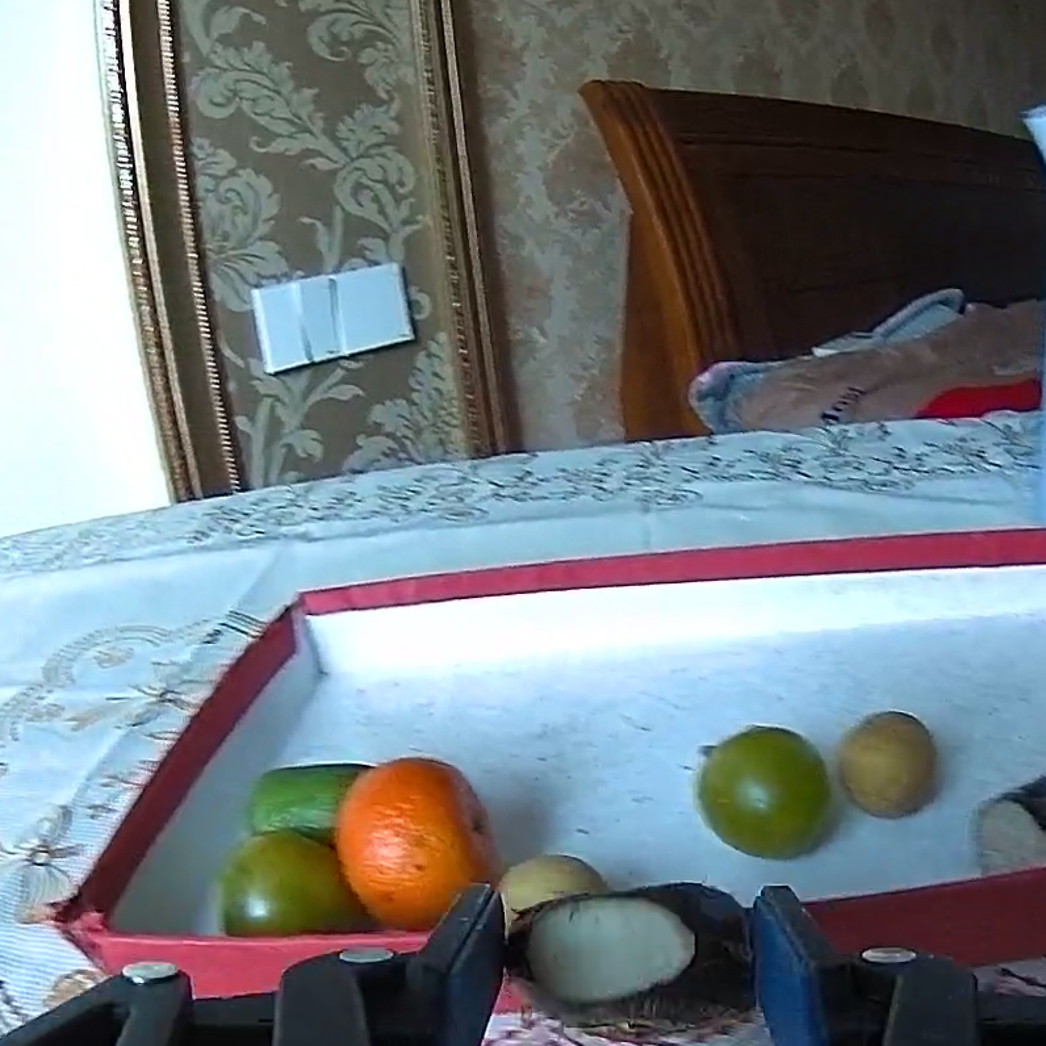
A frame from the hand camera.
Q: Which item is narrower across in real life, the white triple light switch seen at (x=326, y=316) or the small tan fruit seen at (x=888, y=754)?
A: The small tan fruit.
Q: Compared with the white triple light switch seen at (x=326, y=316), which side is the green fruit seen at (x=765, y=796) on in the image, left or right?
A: Right.
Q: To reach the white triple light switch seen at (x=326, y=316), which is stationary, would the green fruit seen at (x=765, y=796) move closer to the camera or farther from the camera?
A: Farther.
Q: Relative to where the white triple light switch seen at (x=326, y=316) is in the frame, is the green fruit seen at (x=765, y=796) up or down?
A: Down.
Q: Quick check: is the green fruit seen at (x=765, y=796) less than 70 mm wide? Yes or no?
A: Yes.
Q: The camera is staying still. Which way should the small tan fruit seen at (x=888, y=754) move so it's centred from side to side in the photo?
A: Left.
